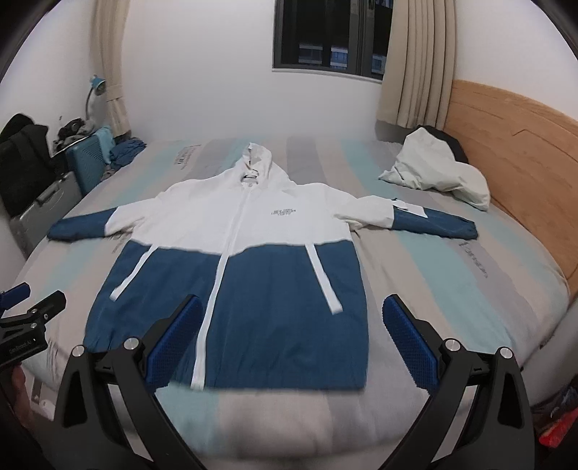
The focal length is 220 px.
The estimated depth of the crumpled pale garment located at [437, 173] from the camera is 29.1 inches.
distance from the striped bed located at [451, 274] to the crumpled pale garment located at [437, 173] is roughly 20.8 inches
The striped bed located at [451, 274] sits 15.9 inches from the camera.
